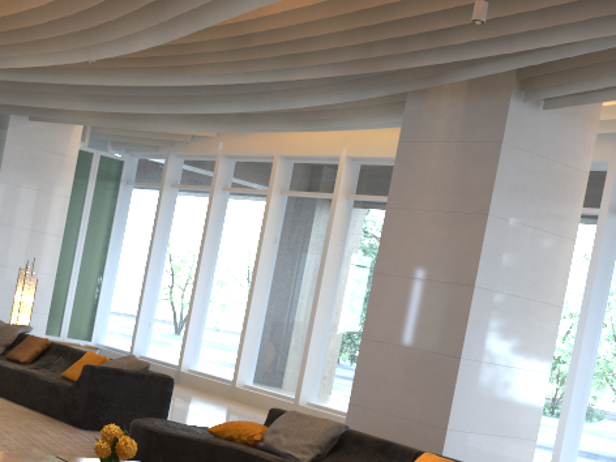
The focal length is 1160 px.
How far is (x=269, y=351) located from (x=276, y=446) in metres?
7.62

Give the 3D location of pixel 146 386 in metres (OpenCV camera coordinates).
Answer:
(-1.46, 1.41, 10.33)

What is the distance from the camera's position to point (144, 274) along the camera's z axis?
18333 millimetres

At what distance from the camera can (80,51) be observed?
39.4 ft

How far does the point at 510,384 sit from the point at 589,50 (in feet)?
11.2

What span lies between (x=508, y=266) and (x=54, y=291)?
10.2m

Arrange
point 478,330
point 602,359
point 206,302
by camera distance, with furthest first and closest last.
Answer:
point 206,302, point 602,359, point 478,330

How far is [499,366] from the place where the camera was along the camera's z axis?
33.7 feet

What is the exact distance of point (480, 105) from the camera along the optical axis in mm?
10359

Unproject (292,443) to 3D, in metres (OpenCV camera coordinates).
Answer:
(-0.11, 1.54, 8.35)

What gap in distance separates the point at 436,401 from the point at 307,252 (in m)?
5.99

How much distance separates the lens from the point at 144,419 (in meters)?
8.94

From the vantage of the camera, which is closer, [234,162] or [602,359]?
[602,359]

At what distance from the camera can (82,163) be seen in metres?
18.8

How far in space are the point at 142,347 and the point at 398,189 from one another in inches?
333

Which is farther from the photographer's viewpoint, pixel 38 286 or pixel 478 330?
pixel 38 286

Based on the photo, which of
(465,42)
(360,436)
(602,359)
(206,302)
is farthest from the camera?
(206,302)

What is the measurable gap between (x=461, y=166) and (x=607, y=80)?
1.67 meters

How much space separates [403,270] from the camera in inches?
420

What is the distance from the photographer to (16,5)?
38.7ft

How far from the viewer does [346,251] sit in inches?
600

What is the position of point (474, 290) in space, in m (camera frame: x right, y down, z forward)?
(1.42, 0.51, 10.00)

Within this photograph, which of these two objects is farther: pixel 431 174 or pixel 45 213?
pixel 45 213
